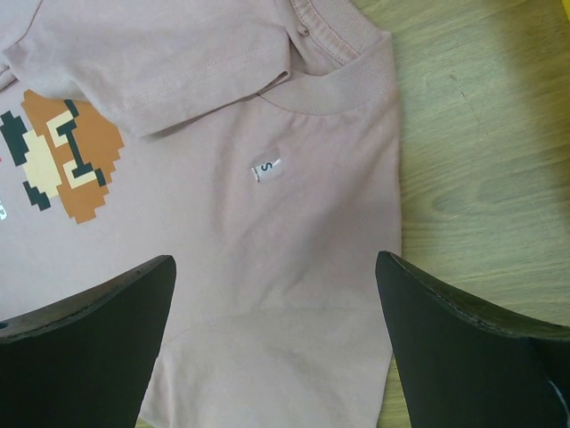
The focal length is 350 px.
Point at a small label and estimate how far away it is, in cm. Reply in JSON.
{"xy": [268, 165], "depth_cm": 22.5}
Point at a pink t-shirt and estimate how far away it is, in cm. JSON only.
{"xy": [224, 138], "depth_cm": 23.0}
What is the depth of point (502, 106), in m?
0.180
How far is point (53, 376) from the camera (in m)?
0.073
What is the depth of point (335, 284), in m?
0.227
